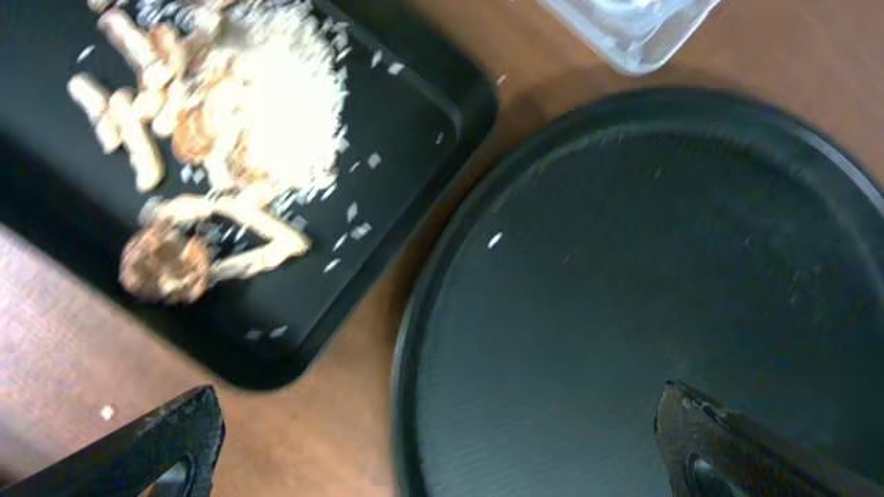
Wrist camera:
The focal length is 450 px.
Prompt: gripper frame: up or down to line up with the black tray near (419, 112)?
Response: Up

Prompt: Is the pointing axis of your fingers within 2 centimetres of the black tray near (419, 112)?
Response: No

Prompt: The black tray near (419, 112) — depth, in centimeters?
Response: 25.0 centimetres

